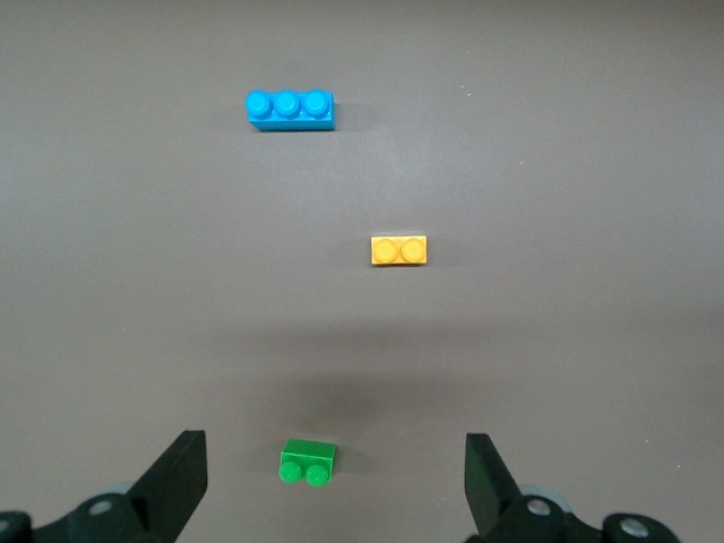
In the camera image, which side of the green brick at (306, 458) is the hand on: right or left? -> right
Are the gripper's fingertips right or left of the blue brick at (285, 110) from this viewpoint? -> right
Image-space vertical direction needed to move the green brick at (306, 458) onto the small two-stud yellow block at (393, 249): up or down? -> up
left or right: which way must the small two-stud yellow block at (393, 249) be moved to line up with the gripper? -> left
